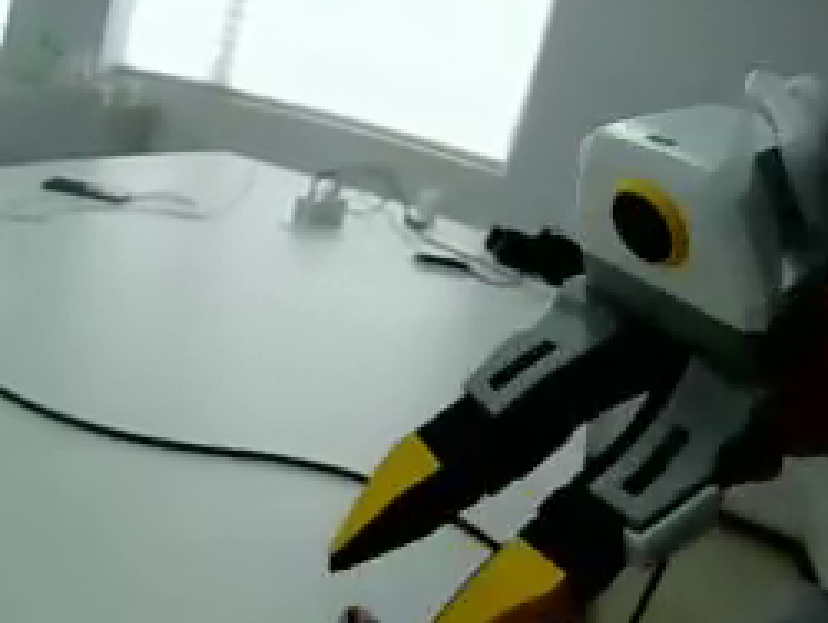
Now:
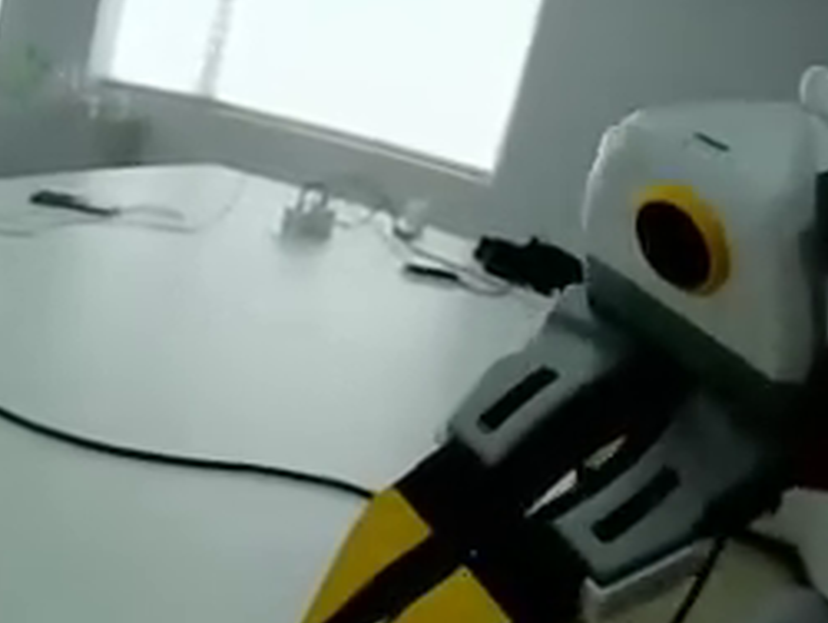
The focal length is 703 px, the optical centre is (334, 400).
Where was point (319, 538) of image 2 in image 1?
[327, 524]
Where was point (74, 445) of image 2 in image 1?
[86, 431]
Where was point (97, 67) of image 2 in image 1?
[110, 54]
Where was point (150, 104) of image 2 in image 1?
[162, 91]
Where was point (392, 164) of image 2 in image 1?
[405, 153]
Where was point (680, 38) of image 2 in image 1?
[694, 31]
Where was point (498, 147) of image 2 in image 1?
[511, 137]
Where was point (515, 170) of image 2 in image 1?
[528, 161]
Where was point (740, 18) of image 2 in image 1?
[754, 12]
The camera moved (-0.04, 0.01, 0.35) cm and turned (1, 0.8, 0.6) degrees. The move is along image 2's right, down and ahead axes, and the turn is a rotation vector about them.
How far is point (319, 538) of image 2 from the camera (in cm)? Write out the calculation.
Same point in image 1: (327, 524)
Lens distortion: small
Without the rotation = (327, 524) rotated by (-1, -0.8, -0.6) degrees = (319, 537)
Parallax in y = 537 - 538 = -1 px, too small to triangulate
Depth by eye ≈ 48.1 cm
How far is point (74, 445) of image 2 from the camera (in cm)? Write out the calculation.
Same point in image 1: (86, 431)
Lens distortion: too large to triangulate
Depth by eye ≈ 50.2 cm
